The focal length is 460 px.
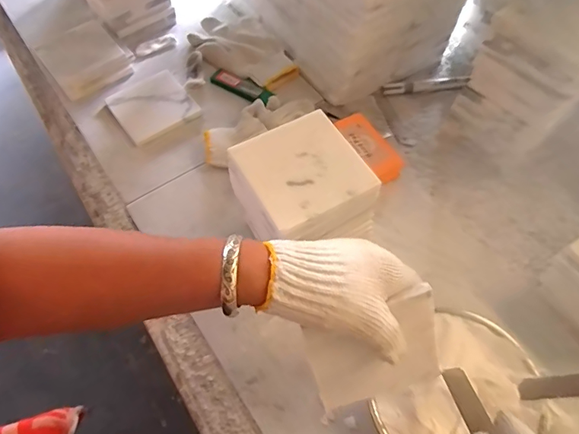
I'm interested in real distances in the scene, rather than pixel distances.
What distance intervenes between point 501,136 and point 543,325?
218 millimetres

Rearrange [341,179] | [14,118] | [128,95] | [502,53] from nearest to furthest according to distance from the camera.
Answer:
[341,179] < [502,53] < [128,95] < [14,118]

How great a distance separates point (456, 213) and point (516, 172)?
0.10m

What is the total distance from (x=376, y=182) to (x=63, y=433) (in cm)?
52.3

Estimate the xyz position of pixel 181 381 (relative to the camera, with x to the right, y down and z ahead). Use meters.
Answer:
(-0.110, 0.167, 0.467)

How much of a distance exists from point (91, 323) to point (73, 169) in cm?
34.3

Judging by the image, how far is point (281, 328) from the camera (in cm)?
47.7

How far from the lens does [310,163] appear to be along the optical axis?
0.41 metres

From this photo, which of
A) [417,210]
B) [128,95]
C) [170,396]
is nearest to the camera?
[417,210]

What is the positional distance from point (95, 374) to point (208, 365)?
0.99 meters

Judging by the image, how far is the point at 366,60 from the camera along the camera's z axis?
0.60m

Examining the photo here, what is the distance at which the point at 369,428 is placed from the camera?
0.43 metres

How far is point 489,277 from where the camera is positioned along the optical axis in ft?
1.73

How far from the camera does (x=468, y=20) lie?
2.243 ft

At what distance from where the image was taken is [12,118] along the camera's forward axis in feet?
5.66

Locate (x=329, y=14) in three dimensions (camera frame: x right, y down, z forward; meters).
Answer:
(0.050, -0.251, 0.575)

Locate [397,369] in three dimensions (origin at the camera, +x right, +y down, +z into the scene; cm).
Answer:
(8.6, 12.3, 37.9)

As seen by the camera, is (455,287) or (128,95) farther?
(128,95)

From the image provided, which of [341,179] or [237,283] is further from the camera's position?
[341,179]

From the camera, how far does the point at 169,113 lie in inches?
24.62

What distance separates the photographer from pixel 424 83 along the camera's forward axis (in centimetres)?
67.3

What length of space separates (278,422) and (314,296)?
19.3 cm

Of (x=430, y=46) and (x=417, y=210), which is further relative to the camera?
(x=430, y=46)
